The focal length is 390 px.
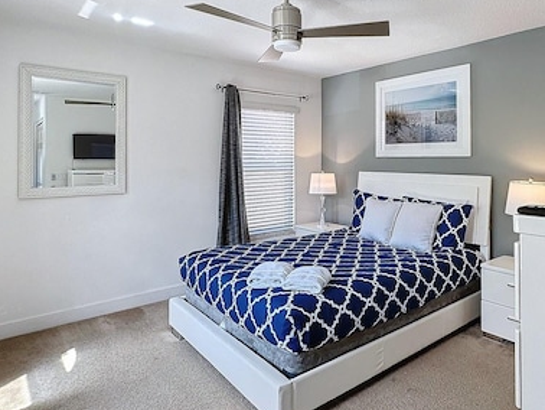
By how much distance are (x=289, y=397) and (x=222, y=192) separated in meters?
2.58

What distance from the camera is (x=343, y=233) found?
164 inches

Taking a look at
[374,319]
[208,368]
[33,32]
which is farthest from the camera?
[33,32]

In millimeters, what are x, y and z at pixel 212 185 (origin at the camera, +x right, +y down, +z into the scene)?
(-614, -250, 4499)

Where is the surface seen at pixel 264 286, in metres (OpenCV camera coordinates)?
(-0.02, 0.48, 2.55)

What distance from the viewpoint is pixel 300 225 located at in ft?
16.4

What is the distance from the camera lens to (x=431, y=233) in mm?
3317

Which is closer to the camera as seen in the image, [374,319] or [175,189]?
[374,319]

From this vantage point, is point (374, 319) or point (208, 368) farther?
point (208, 368)

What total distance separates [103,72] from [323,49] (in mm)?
2063

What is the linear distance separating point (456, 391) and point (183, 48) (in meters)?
3.68

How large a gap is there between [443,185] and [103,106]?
334 centimetres

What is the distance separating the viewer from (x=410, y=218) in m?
3.47

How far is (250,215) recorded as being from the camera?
190 inches

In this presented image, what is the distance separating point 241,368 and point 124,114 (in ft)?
8.55

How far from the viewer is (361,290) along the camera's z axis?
8.15ft

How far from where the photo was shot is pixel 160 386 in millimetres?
2777

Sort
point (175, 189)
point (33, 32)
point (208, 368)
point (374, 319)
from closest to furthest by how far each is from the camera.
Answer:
point (374, 319)
point (208, 368)
point (33, 32)
point (175, 189)

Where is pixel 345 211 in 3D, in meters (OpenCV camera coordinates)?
(1.00, 0.06, 5.12)

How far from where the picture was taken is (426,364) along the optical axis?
2.73 meters

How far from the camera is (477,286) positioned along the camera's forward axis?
3282 mm

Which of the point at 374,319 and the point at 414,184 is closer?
the point at 374,319

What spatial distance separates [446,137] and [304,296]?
2443 millimetres
